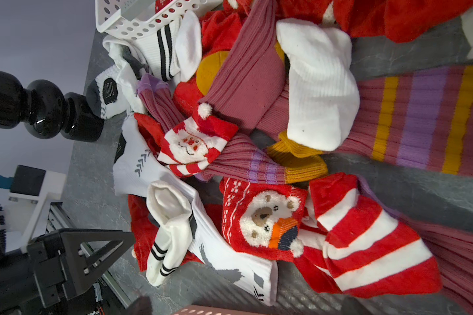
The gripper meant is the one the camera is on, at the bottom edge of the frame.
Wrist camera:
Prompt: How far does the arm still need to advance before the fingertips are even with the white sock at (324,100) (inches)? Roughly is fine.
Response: 6 inches from the fingertips.

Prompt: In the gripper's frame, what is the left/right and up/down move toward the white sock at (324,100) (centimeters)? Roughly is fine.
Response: To center the white sock at (324,100) on the tool axis, the gripper moves 7 centimeters to the right and 6 centimeters up.

